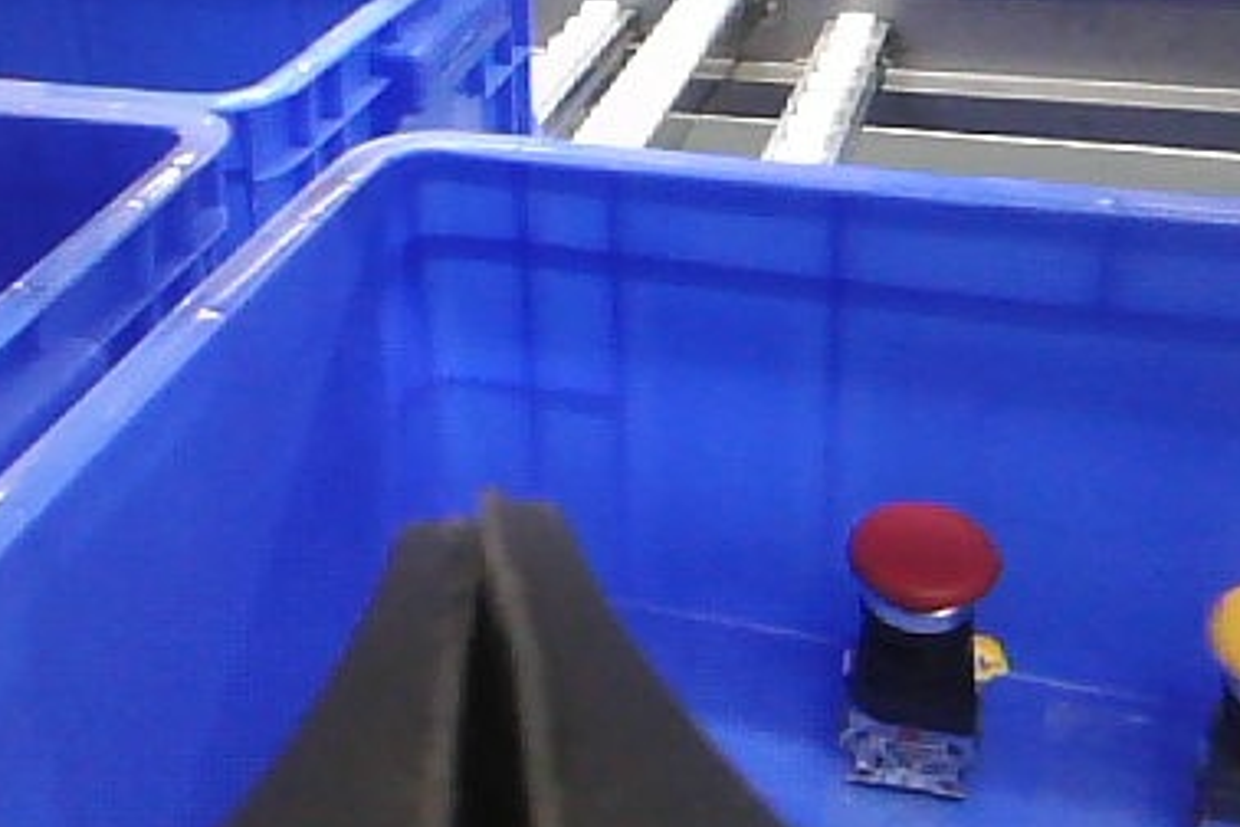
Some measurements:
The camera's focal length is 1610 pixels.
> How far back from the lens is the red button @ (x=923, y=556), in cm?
I'd estimate 42.8cm.
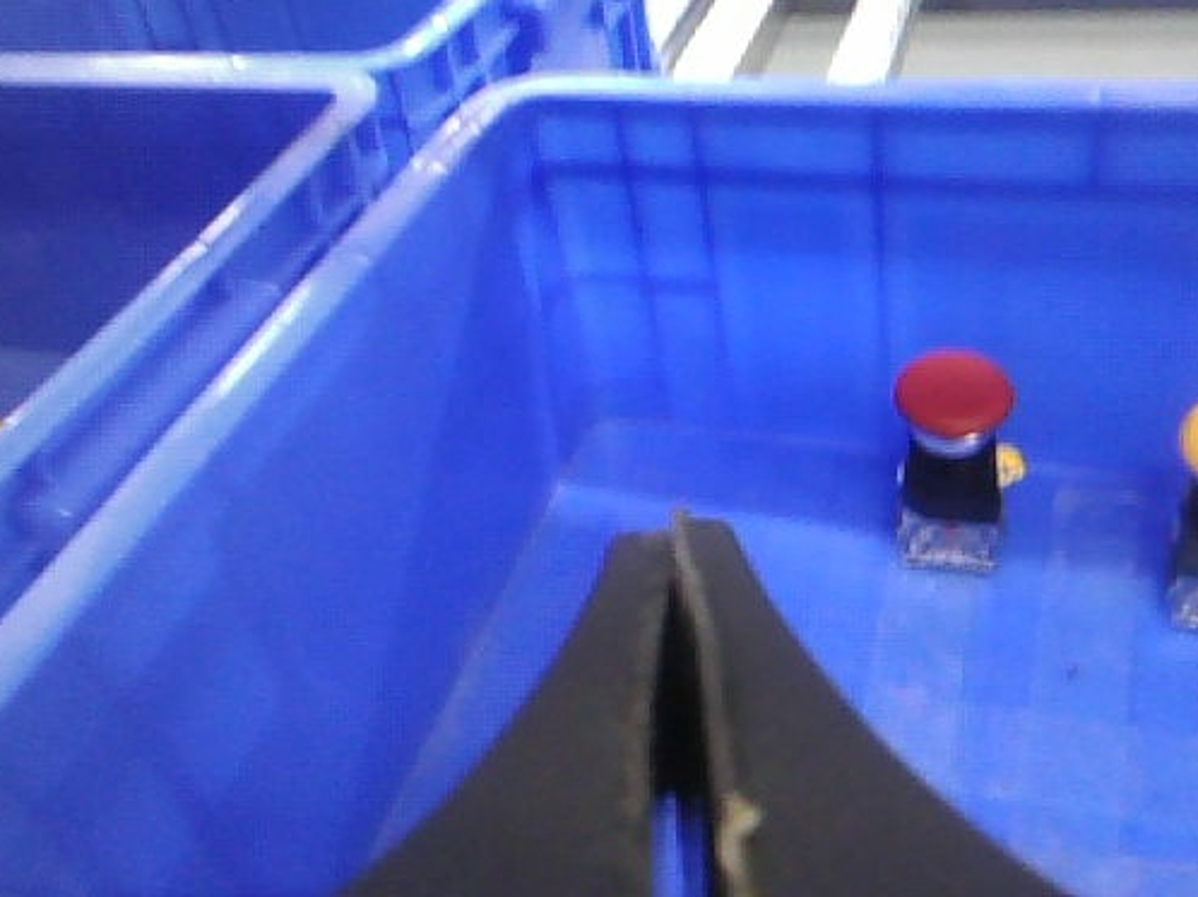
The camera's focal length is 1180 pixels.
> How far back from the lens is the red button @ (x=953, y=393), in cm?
I'd estimate 39.5cm.
